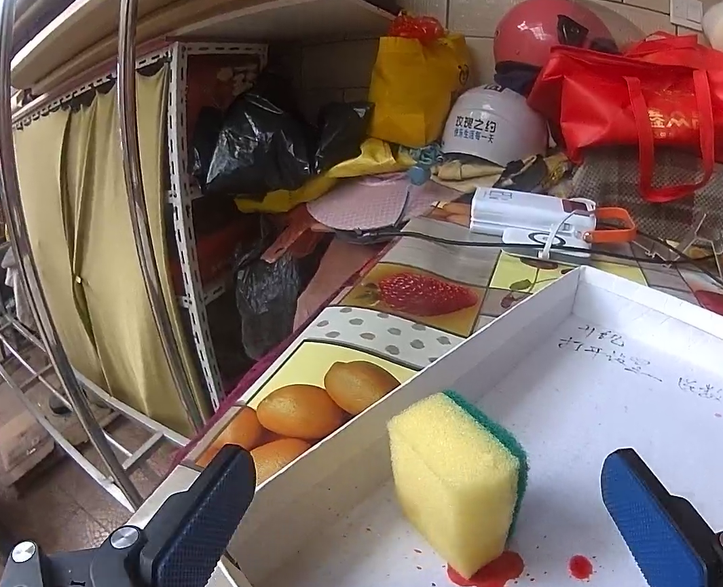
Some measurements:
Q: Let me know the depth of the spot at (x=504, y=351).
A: The camera is 22.5 centimeters from the spot at (x=504, y=351).
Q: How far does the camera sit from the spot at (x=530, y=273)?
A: Approximately 37.2 centimeters.
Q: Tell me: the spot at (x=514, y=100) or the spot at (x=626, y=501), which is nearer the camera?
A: The spot at (x=626, y=501) is closer.
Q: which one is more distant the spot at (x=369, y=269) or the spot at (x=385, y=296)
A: The spot at (x=369, y=269).
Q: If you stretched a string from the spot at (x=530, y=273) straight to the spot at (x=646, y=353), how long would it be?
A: Straight line: 15.0 centimeters.
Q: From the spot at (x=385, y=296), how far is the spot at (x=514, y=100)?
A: approx 57.2 centimeters
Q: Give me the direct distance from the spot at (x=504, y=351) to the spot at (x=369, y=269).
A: Best guess: 17.0 centimeters.
